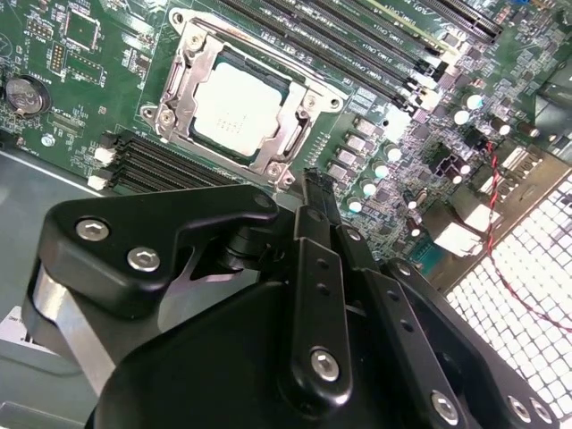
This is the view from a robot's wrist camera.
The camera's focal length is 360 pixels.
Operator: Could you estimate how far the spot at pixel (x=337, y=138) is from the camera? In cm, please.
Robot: 21 cm
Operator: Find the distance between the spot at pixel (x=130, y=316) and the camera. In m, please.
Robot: 0.07 m
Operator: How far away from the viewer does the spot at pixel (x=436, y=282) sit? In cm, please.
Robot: 23 cm
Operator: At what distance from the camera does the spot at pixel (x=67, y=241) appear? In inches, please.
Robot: 3 in
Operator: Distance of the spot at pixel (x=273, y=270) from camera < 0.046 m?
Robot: No
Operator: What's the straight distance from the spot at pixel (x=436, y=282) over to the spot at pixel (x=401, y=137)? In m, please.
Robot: 0.10 m
